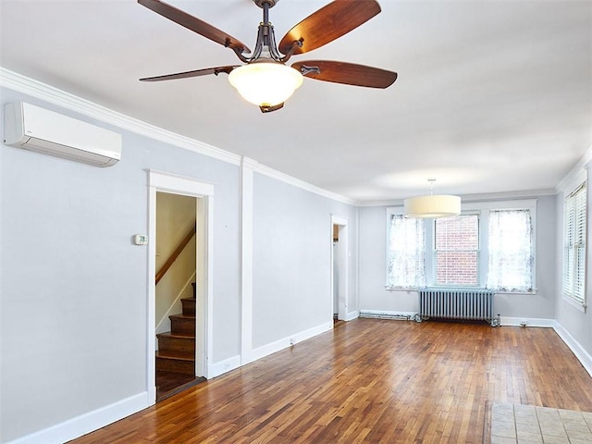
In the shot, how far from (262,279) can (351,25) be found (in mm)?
4589

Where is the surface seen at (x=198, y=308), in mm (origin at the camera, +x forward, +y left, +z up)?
(4887, 1078, -955)

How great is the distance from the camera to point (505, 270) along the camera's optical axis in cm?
852

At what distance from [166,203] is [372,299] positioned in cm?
527

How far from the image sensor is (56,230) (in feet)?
10.6

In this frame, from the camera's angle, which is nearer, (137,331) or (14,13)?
(14,13)

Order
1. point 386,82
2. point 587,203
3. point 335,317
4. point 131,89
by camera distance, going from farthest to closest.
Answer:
1. point 335,317
2. point 587,203
3. point 131,89
4. point 386,82

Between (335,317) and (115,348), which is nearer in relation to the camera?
(115,348)

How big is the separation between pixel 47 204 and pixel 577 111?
416 centimetres

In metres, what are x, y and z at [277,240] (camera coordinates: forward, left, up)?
(6.35, 0.26, -0.27)

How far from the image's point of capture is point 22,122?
9.34 ft

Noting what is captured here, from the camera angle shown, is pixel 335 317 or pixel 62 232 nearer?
pixel 62 232

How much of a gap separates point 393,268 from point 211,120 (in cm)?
652

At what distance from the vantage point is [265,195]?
19.9 ft

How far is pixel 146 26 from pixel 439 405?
12.5 feet

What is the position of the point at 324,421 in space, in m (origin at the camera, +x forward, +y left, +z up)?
(3.68, -0.23, -1.66)

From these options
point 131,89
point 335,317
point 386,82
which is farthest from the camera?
point 335,317

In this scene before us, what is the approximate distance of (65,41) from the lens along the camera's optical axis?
2451mm

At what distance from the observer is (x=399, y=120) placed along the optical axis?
3.89 m

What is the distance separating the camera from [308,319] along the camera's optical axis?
729 centimetres

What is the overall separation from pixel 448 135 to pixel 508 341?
416cm

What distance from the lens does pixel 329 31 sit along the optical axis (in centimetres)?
167

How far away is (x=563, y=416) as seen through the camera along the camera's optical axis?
3596 mm
